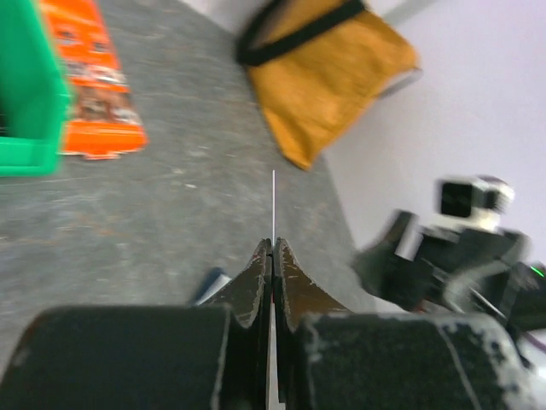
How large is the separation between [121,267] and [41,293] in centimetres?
6.9

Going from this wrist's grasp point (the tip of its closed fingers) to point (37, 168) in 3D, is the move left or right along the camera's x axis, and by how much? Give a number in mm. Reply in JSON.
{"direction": "left", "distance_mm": 179}

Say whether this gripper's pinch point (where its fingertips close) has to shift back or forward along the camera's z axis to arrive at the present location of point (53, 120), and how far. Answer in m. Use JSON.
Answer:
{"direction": "forward", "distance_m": 0.094}

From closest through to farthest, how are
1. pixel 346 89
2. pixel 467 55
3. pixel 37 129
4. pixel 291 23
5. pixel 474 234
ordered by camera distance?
pixel 37 129 < pixel 474 234 < pixel 291 23 < pixel 346 89 < pixel 467 55

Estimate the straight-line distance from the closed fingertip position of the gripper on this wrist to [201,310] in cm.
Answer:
11.6

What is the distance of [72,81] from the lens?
1.015 feet

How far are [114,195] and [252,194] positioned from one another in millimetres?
236

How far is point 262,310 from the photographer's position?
7.8cm

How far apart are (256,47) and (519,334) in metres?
0.584

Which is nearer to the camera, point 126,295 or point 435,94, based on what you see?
point 126,295

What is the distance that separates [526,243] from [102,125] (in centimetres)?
40.5

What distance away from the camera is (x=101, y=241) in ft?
0.997

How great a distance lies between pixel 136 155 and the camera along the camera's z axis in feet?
1.224

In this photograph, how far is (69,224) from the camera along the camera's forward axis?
28.6 cm

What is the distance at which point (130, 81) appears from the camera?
40.6cm

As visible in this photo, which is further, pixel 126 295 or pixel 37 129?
pixel 126 295

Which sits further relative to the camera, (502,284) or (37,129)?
(502,284)

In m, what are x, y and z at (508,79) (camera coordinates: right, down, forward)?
(0.489, -0.268, 0.704)

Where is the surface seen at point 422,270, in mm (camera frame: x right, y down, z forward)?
(144, 64, 331)

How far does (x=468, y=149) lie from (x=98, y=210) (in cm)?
74.6

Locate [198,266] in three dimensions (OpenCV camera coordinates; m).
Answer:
(-0.093, 0.070, 0.389)

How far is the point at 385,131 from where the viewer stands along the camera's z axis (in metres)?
0.835

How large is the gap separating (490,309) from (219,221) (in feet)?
1.028

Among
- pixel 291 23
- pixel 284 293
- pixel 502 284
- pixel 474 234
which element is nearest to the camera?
pixel 284 293

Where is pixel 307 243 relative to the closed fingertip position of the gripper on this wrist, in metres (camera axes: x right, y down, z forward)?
(0.057, 0.050, 0.479)

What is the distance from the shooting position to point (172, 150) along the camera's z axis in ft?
1.386

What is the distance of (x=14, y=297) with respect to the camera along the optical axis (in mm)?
237
